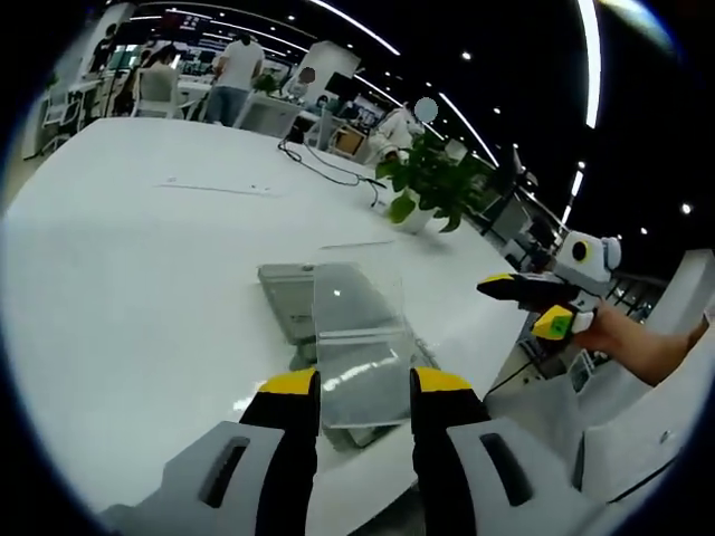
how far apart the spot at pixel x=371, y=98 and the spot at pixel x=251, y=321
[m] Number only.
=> 5.70
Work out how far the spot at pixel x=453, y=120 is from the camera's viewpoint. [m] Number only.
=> 4.31
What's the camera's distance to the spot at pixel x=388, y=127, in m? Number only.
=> 1.39
